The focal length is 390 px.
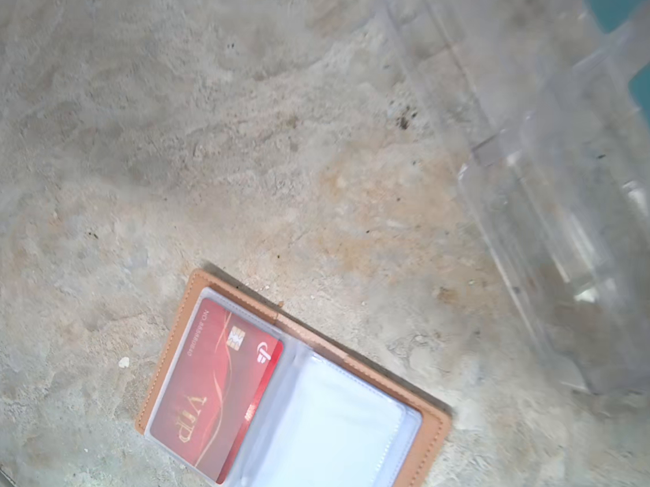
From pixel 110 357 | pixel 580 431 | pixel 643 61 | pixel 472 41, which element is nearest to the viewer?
pixel 643 61

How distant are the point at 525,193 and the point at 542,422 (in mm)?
98

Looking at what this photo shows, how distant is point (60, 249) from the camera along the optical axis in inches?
10.80

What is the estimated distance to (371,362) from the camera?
19.8 cm

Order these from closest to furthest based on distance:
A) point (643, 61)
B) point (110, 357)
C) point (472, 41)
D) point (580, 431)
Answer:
point (643, 61)
point (580, 431)
point (472, 41)
point (110, 357)

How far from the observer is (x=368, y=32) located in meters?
0.22

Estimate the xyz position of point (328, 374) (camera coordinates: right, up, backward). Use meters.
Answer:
(0.002, -0.065, -0.196)

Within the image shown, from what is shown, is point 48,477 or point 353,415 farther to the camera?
point 48,477

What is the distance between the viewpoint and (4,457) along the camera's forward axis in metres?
0.27

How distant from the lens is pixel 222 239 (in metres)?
0.23

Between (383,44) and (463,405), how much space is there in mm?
176

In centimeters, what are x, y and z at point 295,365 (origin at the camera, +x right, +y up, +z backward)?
(-1.6, -6.4, -20.5)

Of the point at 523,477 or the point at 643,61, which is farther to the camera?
the point at 523,477

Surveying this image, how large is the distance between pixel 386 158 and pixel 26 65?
0.942ft

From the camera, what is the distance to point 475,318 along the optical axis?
0.605ft

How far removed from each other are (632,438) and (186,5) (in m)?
0.32

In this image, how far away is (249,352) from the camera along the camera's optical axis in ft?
0.69

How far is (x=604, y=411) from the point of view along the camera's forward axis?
0.535ft

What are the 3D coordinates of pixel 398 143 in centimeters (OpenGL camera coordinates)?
(3.7, 4.6, -20.7)

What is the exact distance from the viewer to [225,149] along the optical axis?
240 millimetres

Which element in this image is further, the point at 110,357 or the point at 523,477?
the point at 110,357

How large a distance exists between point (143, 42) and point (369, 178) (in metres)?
0.18

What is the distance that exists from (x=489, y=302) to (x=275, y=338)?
0.362 feet
